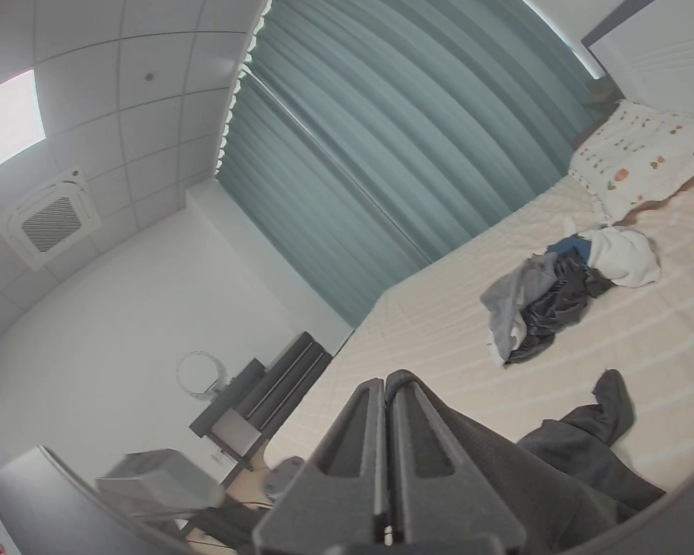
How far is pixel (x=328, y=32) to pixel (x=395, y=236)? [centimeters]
distance from pixel (x=328, y=32) to pixel (x=395, y=236) is roughly 171 centimeters
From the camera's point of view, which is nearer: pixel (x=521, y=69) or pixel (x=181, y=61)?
Looking at pixel (x=521, y=69) and pixel (x=181, y=61), what sits nearer the lens is pixel (x=521, y=69).
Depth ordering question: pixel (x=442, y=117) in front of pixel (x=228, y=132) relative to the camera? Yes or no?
Yes.
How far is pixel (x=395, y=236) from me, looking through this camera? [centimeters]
Pixel (x=395, y=236) has a depth from the camera of 208 centimeters.
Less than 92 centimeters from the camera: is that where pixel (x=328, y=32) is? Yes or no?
No.
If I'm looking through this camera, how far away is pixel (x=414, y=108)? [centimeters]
The z-distance from the camera to pixel (x=414, y=108) is 137 centimeters.
